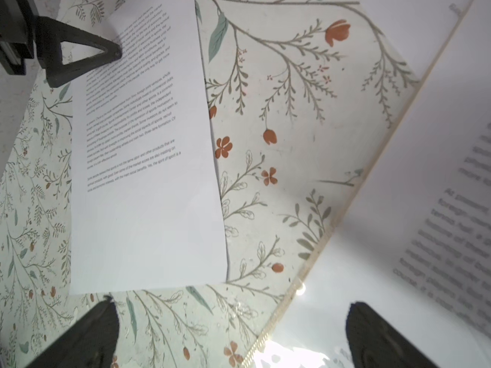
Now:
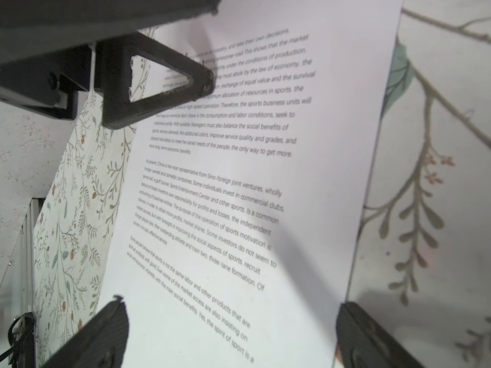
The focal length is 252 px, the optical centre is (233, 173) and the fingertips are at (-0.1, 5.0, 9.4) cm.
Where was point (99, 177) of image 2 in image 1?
[50, 169]
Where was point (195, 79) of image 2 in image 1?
[108, 49]
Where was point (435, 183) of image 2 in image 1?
[243, 61]
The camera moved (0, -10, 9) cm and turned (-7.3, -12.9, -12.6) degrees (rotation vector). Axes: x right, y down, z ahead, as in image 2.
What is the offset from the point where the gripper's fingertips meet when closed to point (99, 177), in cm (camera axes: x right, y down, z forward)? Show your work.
Match in image 1: (50, 169)
Lens distortion: small
Without the rotation = (50, 169) rotated by (7.3, 12.9, 12.6) degrees = (131, 109)
Shift in y = 109 - 177 = -68 px
Pixels from centre = 109 - 173 = -64 px
Depth = (focal length * move down - pixels from centre * move ahead) / shift = (252 * (-10) - (-64) * 9) / (-68) = (-2520 - (-576)) / (-68) = -1944 / (-68) = 28.6 cm
Right of the camera = (x - centre x) * depth / focal length = (99 - 233) * 28.6 / 252 = -15.2 cm
Down from the camera = (y - centre y) * depth / focal length = (177 - 173) * 28.6 / 252 = 0.5 cm
From the fingertips = (right, down, depth) - fingertips = (-15.2, 0.5, 28.6) - (-0.1, 5.0, 9.4) = (-15.1, -4.5, 19.2) cm
If I closed now, would that point be between the fingertips? no
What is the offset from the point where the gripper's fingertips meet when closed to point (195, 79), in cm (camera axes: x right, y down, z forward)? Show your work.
Match in image 1: (108, 49)
Lens distortion: small, but non-square pixels can throw off triangulation
Estimated depth ≈ 16.9 cm
Right of the camera ≈ -2.5 cm
Down from the camera ≈ -5.9 cm
From the fingertips = (right, down, depth) - fingertips = (-2.5, -5.9, 16.9) - (-0.1, 5.0, 9.4) = (-2.4, -10.9, 7.5) cm
If I closed now, would that point be between the fingertips? no
